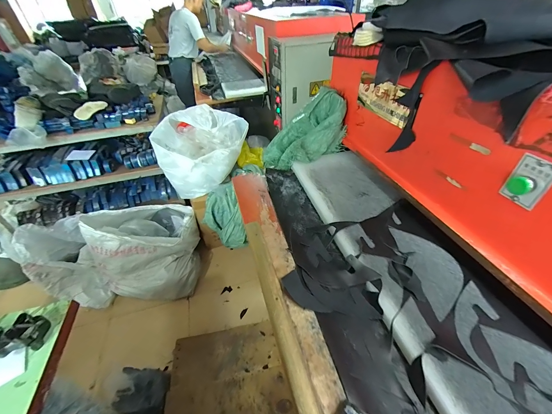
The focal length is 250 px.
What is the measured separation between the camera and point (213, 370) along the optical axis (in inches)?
47.75

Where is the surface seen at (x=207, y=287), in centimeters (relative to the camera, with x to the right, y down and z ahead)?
(-47.0, 55.3, 170.2)

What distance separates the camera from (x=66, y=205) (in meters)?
1.551

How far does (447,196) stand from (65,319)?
1.193m

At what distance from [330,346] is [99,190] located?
176.9cm

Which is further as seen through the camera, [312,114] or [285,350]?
[312,114]

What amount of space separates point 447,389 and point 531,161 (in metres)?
0.422

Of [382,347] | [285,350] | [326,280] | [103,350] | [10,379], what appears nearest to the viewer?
[285,350]

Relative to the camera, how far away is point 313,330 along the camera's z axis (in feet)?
1.692

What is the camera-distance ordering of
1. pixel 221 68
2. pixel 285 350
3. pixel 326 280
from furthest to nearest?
1. pixel 221 68
2. pixel 326 280
3. pixel 285 350

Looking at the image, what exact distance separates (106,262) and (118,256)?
0.232 feet

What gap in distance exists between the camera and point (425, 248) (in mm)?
639

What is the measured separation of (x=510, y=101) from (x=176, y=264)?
64.50 inches

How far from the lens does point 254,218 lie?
0.784 meters

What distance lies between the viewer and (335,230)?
2.310 feet

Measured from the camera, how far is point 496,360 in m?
0.447

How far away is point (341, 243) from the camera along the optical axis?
0.673 metres

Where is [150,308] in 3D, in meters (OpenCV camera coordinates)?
(-0.768, 0.623, 1.521)

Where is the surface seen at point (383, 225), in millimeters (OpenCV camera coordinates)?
(303, 51, 700)

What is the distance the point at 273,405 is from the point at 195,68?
9.010 feet

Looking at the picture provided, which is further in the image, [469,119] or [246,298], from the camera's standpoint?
[246,298]

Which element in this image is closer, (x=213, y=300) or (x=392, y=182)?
(x=392, y=182)

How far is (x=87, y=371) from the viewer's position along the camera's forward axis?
1252mm
